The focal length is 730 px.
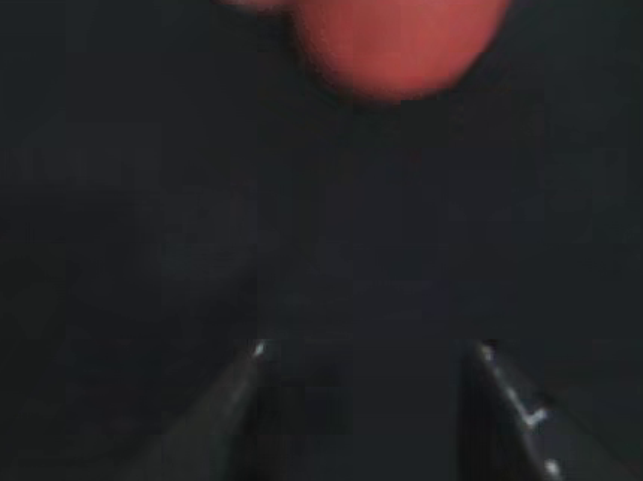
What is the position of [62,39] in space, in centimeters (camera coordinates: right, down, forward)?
(-11.6, -9.0, 33.0)

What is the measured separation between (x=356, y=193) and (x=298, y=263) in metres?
0.041

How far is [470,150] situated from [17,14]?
21.2cm

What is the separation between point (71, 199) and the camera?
30.4cm

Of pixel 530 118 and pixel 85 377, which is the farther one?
pixel 530 118

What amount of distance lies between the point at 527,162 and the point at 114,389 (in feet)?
0.643

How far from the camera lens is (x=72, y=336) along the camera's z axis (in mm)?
284

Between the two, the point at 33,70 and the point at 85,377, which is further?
the point at 33,70

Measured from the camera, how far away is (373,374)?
0.940 feet

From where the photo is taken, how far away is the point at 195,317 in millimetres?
290

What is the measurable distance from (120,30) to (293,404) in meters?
0.185

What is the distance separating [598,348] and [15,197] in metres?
0.242

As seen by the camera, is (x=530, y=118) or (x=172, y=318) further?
(x=530, y=118)

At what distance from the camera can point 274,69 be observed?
1.094 ft

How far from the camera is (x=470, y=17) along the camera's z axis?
10.93 inches

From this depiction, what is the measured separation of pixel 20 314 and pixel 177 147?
0.090 m

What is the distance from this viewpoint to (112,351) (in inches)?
11.14

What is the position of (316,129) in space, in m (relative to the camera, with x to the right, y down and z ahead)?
(-0.002, -0.049, 0.324)

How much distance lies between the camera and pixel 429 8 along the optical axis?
268 millimetres

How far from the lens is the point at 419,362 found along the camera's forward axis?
289 millimetres

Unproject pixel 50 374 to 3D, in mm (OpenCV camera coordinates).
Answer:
(-99, 48, 279)
